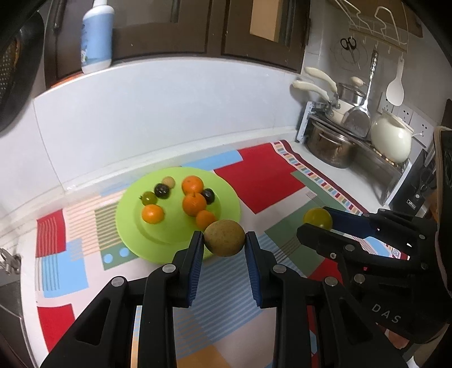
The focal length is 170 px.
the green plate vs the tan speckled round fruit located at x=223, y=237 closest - The tan speckled round fruit.
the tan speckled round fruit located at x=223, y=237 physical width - 27 mm.
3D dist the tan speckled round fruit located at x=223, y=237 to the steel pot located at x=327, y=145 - 514 mm.
